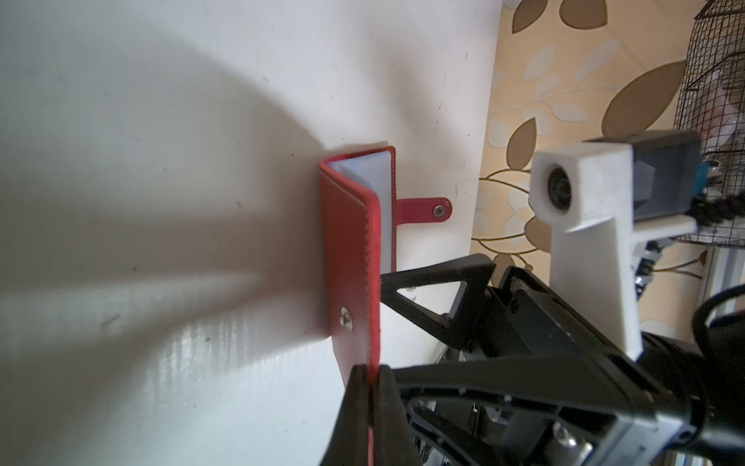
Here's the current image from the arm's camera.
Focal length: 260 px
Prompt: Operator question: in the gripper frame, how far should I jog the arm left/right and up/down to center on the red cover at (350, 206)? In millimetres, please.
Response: It's 8 millimetres to the left and 53 millimetres up.

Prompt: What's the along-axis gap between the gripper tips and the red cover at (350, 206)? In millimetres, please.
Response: That'd be 26 millimetres.

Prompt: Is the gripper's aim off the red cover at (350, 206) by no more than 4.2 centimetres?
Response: no

